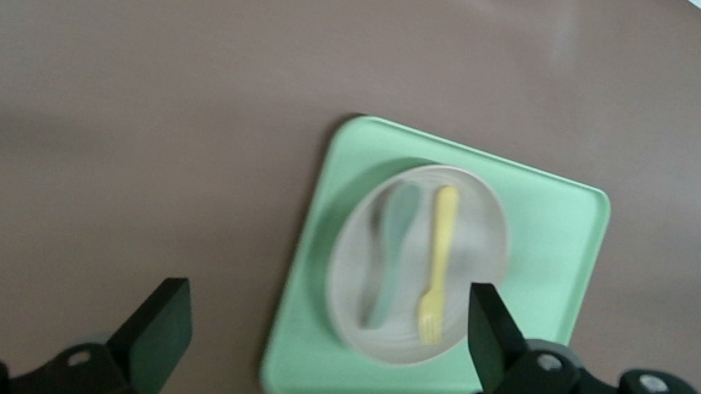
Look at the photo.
Prompt: Is the gap between the fingertips and the fork at 446,198 smaller than 50 centimetres? Return a boolean.
Response: true

Prompt: Test item: indicate whether the plate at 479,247 is located left or right of the gripper.
Response: right

Prompt: Approach-axis distance from fingertips to the plate, please. [centimeters] Spell it out.
Response: thirty-one centimetres

